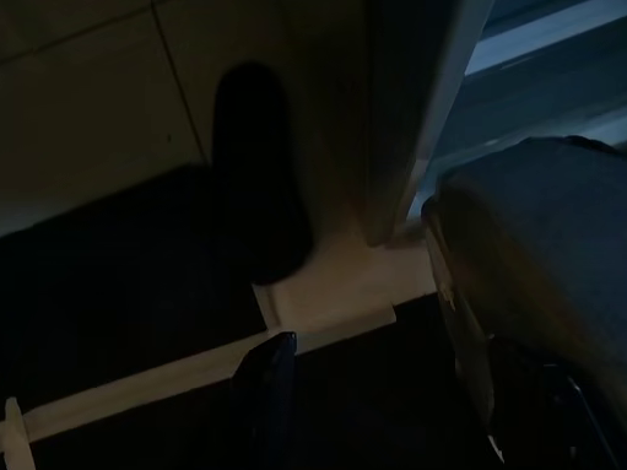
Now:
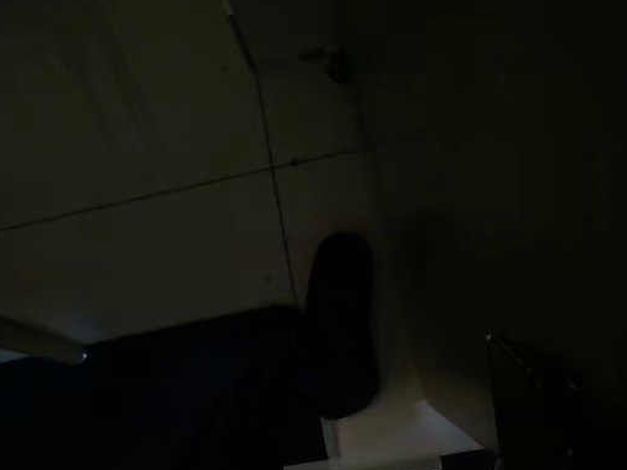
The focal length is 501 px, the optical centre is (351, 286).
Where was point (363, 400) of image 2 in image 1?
[298, 258]
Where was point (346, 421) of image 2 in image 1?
[282, 285]
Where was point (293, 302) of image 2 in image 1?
[202, 159]
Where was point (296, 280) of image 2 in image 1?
[200, 135]
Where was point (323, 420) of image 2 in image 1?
[255, 287]
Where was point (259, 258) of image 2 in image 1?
[153, 116]
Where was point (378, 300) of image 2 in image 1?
[299, 141]
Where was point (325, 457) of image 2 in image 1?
[264, 327]
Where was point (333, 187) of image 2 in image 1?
[227, 17]
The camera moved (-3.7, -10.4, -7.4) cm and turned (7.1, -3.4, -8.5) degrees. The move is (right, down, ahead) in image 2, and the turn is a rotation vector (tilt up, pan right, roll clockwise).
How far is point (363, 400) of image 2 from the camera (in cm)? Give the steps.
Match in image 1: (298, 258)
Lens distortion: small
Without the rotation = (298, 258) rotated by (-7.1, 3.4, 8.5) degrees = (328, 315)
Disparity in y = 315 - 400 = -85 px
Pixels from centre = 315 - 286 = 29 px
Depth = (focal length * move down - pixels from centre * move ahead) / disparity = (501 * (-10.4) - 29 * (-7.4)) / (-85) = (-5210.4 - (-214.6)) / (-85) = -4995.8 / (-85) = 58.8 cm
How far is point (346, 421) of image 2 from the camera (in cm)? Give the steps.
Match in image 1: (282, 285)
Lens distortion: small
Without the rotation = (282, 285) rotated by (-7.1, 3.4, 8.5) degrees = (308, 339)
Disparity in y = 339 - 421 = -82 px
Pixels from centre = 339 - 286 = 53 px
Depth = (focal length * move down - pixels from centre * move ahead) / disparity = (501 * (-10.4) - 53 * (-7.4)) / (-82) = (-5210.4 - (-392.2)) / (-82) = -4818.2 / (-82) = 58.8 cm
